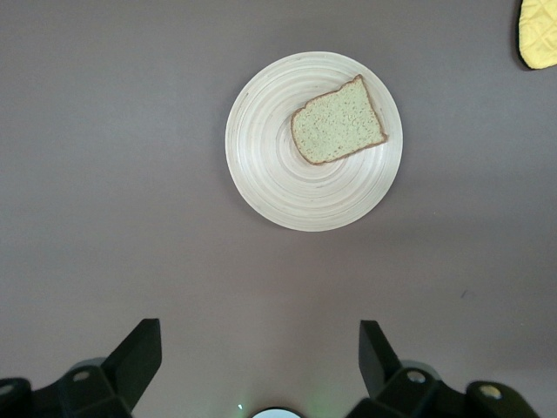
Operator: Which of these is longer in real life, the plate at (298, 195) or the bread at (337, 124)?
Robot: plate
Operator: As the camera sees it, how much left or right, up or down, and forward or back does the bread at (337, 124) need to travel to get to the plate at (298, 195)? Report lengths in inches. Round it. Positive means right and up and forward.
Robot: (-2, -5, 2)
